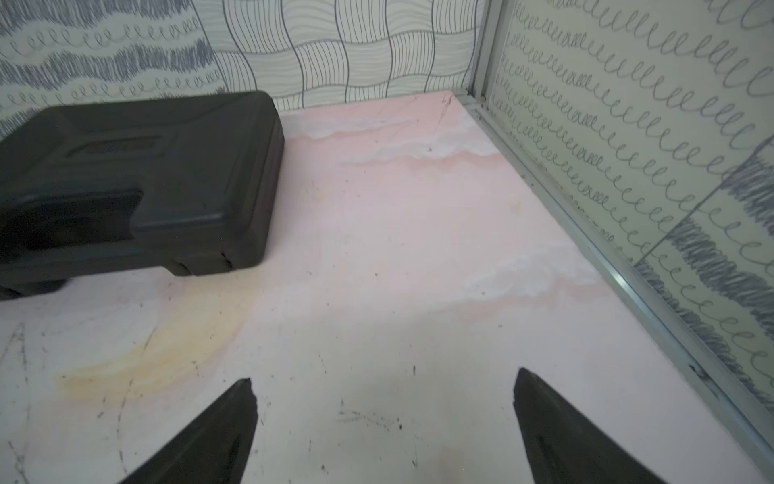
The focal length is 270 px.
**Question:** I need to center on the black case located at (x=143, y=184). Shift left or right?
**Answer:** Pretty sure it's left.

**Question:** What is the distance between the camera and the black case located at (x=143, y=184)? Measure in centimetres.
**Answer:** 20.1 centimetres from the camera.

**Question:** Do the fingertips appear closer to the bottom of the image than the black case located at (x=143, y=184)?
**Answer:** Yes.

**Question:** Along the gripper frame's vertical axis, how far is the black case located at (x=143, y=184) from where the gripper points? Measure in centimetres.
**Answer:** 3.2 centimetres up in the tool frame.

